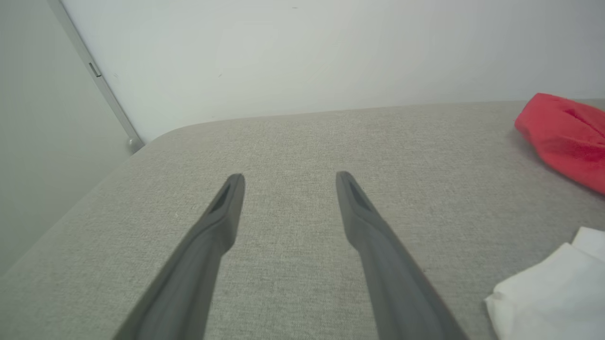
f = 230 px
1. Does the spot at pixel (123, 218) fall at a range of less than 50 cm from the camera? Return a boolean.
true
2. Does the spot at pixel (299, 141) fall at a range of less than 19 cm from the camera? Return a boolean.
false
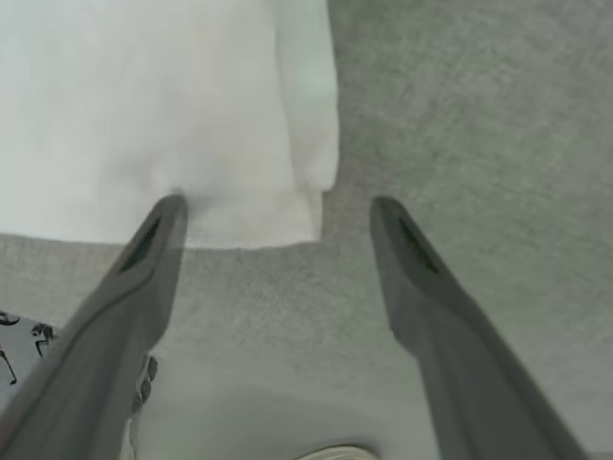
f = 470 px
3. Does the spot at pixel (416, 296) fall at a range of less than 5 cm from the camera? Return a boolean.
false
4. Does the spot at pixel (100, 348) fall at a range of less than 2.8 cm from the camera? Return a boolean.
false
